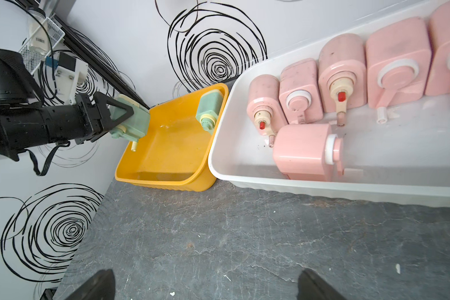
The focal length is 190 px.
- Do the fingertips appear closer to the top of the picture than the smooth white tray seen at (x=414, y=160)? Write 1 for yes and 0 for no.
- 0.
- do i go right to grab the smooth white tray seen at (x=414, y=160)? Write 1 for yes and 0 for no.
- 1
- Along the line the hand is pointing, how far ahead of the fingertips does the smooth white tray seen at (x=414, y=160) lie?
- Along the tool axis, the smooth white tray seen at (x=414, y=160) sits beyond the tool tip by 5.9 inches.
